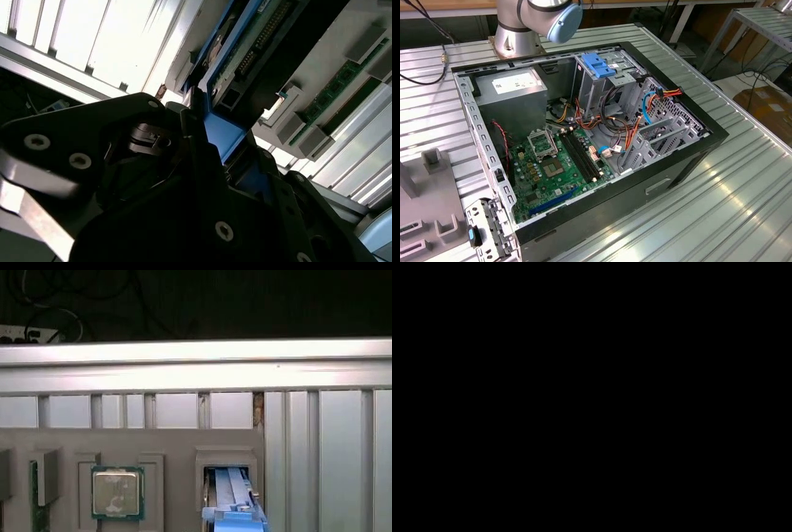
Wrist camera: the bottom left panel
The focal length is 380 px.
Query: Before the grasp: does the processor chip near x=116, y=491 fit within a 50 mm grip aperture?
Result: yes
Query: What's the camera depth reading for the processor chip near x=116, y=491?
Result: 259 mm
Query: I want to know how far the disk near x=230, y=486 is from the processor chip near x=116, y=491.
Result: 101 mm
